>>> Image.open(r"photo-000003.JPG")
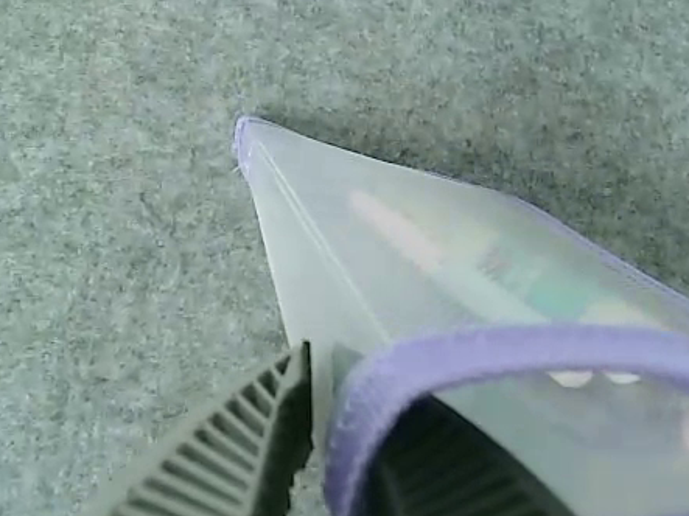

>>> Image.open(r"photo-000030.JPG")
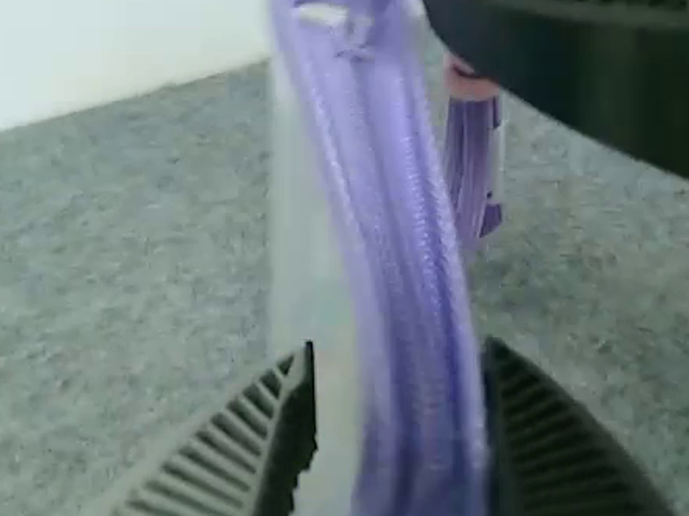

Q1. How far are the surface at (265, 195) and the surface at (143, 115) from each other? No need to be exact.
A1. roughly 0.11 m

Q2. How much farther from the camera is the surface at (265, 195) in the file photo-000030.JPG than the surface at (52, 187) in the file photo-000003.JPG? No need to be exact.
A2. 0.13 m

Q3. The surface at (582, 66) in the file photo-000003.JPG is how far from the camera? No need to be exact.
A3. roughly 0.32 m

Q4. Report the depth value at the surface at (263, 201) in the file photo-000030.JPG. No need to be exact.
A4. roughly 0.42 m

